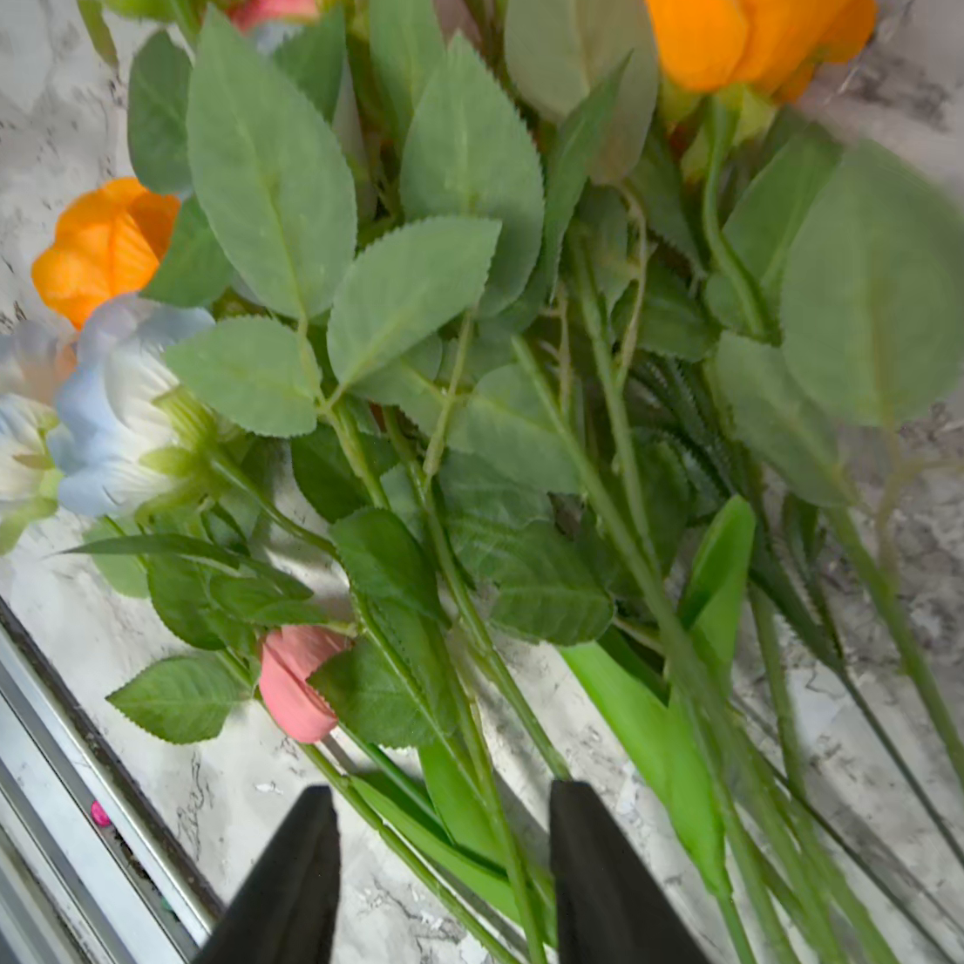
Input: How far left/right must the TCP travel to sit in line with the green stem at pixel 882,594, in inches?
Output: Roughly 5.4 inches to the right.
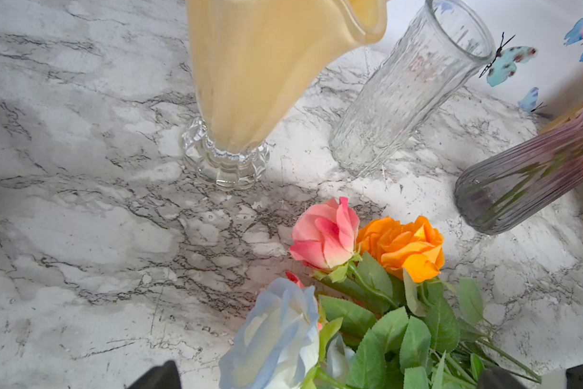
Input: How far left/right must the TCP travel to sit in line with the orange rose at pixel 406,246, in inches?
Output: Roughly 2.8 inches to the right.
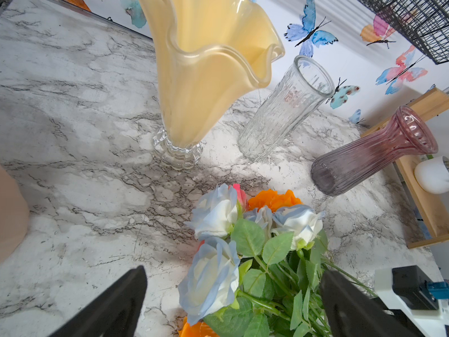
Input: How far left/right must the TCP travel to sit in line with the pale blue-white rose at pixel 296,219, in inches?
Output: Roughly 3.0 inches to the right.
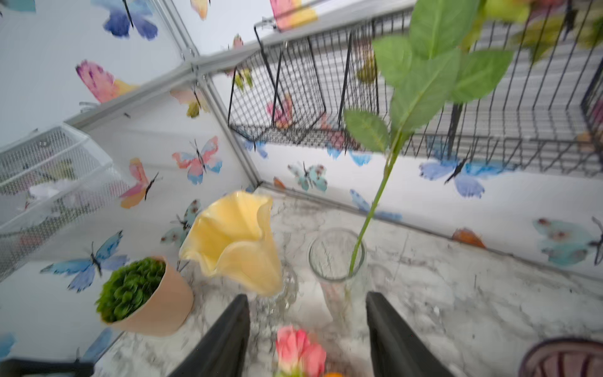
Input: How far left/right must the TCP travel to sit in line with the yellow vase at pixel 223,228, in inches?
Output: Roughly 5.6 inches to the left.
